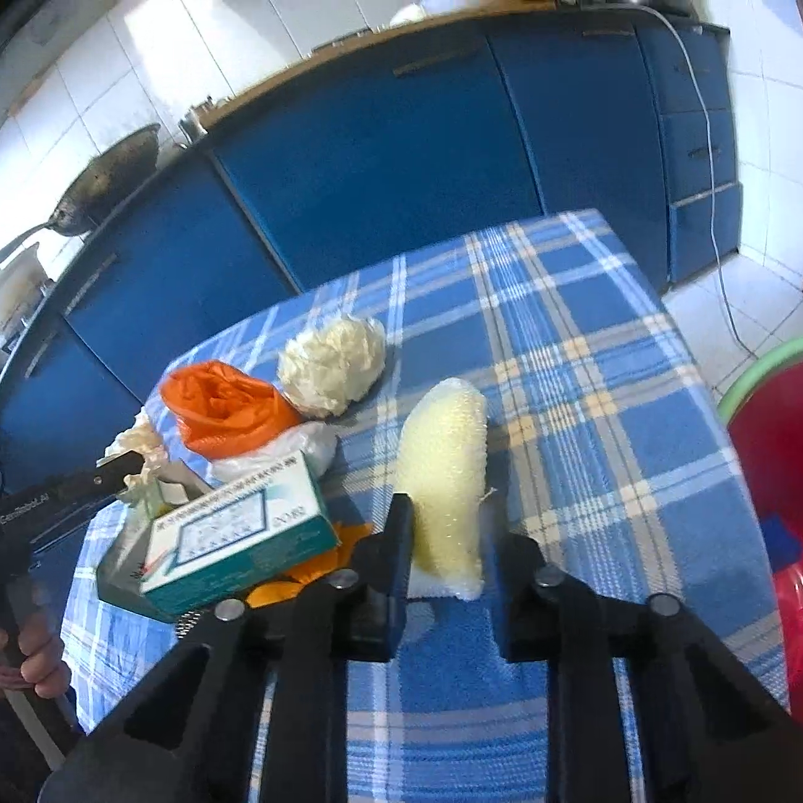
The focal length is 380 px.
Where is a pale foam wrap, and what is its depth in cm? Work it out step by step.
Pixel: (444, 482)
Opposite edges: (394, 491), (488, 488)
Apparent span = sqrt((488 - 394)**2 + (491 - 488)**2) = 94 px
Real span ~ 3.4 cm
Distance from the camera = focal length * real span / apparent span = 380 * 3.4 / 94 = 13.7 cm
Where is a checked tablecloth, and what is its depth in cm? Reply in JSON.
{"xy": [574, 346], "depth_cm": 18.5}
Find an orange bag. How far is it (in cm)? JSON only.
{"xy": [222, 408], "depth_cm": 18.7}
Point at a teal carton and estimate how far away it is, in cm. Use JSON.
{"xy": [240, 538], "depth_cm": 12.1}
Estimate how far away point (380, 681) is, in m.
0.12
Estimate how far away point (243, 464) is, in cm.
17.3
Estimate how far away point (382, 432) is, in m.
0.20
